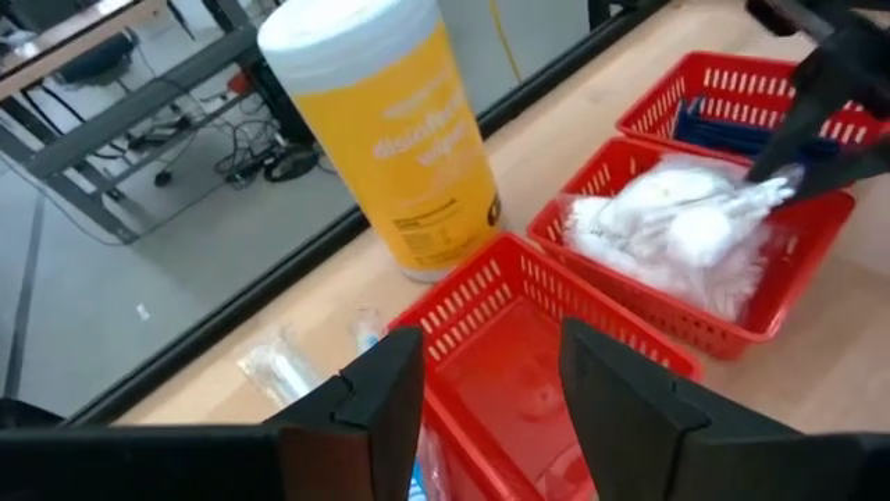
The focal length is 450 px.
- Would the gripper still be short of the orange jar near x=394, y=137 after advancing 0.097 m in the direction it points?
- Yes.
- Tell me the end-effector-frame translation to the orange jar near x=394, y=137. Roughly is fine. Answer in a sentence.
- The fingertips will meet the orange jar near x=394, y=137 after a gripper-frame move of 4 cm left, 3 cm up and 18 cm forward.
